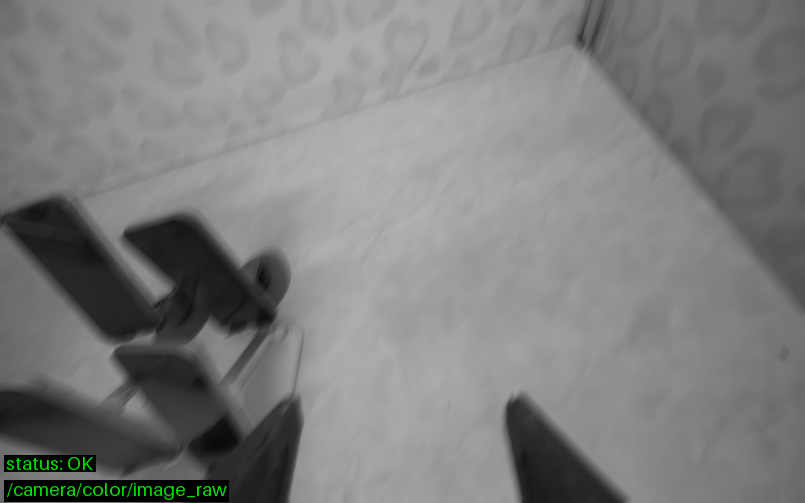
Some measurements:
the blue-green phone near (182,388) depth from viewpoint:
0.205 m
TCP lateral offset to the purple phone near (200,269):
left by 0.189 m
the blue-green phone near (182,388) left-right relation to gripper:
left
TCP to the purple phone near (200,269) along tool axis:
0.176 m
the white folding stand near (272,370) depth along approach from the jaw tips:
0.163 m
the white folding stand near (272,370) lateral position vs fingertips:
left by 0.138 m
